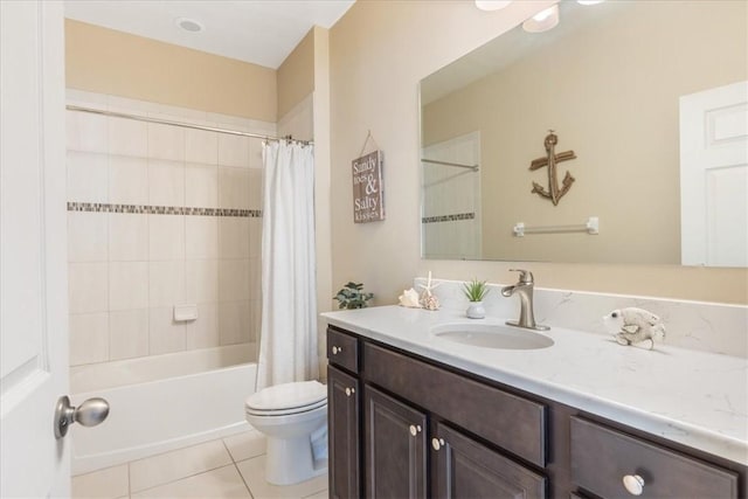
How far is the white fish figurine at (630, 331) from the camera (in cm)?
96.4
